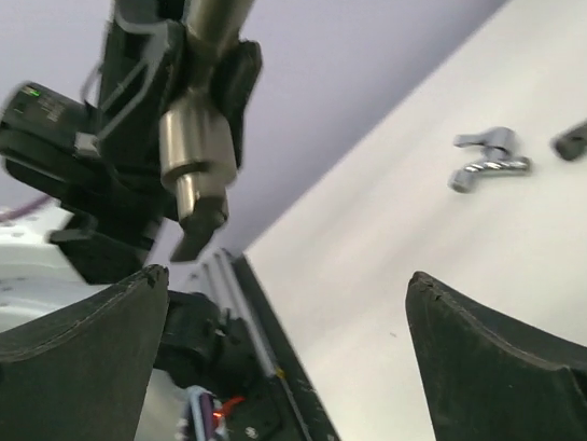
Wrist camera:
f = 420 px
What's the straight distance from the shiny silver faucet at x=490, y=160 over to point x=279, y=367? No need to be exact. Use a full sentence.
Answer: The distance separating the shiny silver faucet at x=490, y=160 and point x=279, y=367 is roughly 35 cm.
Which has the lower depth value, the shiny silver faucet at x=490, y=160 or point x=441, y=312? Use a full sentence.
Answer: Between the shiny silver faucet at x=490, y=160 and point x=441, y=312, the one that comes first in depth is point x=441, y=312.
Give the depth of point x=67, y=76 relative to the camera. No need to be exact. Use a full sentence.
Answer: The range from the camera to point x=67, y=76 is 63 cm.
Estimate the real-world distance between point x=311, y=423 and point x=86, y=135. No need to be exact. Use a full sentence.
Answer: Taking depth into account, point x=311, y=423 and point x=86, y=135 are 35 cm apart.
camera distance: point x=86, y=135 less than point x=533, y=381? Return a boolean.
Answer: False
